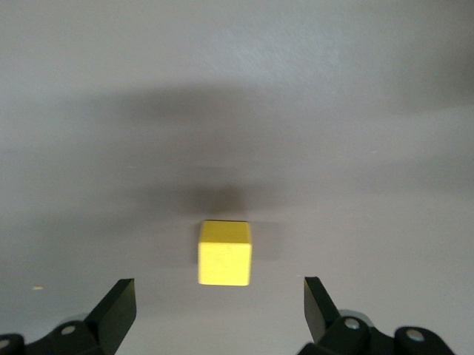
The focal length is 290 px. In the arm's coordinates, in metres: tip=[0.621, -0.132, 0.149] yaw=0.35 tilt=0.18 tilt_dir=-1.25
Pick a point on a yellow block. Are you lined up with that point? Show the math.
Yellow block: at (226, 240)
Going straight down, the gripper lands at: (227, 191)
Error right in the image ≈ 0.000 m
Error up in the image ≈ -0.035 m
Image right, in the arm's axes = (cos(yaw), sin(yaw)) = (cos(0.35), sin(0.35)) = (0.939, 0.343)
Image up, in the arm's axes = (-sin(yaw), cos(yaw)) = (-0.343, 0.939)
Move = error right × image right + error up × image up = 0.000 × (0.939, 0.343) + (-0.035) × (-0.343, 0.939) = (0.012, -0.033) m
New position = tip + move = (0.621, -0.132) + (0.012, -0.033) = (0.633, -0.165) m
Distance to move = √(0.012² + (-0.033)²) = 0.035 m
Lined up (within 0.02 m)? 0.035 ≥ 0.02, so no
